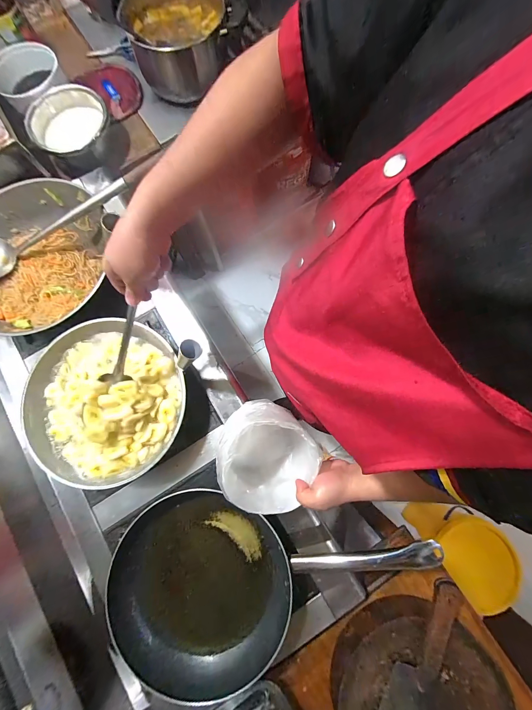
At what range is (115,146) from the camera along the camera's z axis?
70.3cm

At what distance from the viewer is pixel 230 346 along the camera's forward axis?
143.0 centimetres

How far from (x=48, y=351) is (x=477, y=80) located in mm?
654

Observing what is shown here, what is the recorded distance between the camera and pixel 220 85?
0.887 feet

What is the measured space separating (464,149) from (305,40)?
20.1 cm

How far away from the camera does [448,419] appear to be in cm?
19.1

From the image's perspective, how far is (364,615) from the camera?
1.628ft

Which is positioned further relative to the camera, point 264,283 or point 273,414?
point 264,283

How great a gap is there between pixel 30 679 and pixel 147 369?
0.463m

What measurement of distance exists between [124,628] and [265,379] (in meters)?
1.004

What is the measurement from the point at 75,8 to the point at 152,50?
0.406 m

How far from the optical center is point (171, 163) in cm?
28.7

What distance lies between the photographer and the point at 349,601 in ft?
1.594

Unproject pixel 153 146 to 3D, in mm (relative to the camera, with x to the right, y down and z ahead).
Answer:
(-309, -571, 747)

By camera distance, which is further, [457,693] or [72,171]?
[72,171]

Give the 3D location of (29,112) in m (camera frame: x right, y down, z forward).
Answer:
(-0.578, -0.592, 0.667)

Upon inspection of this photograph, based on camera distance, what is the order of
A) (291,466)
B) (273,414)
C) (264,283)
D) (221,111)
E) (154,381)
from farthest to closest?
(264,283), (154,381), (291,466), (273,414), (221,111)

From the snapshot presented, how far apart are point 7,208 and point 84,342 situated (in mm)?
354

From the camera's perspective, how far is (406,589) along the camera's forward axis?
523mm

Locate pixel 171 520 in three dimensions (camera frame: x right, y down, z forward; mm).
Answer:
(-185, 322, 532)

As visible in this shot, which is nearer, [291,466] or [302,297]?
[302,297]

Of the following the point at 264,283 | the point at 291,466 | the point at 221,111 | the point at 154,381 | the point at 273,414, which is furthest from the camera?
the point at 264,283

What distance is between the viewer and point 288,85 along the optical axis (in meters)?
0.259
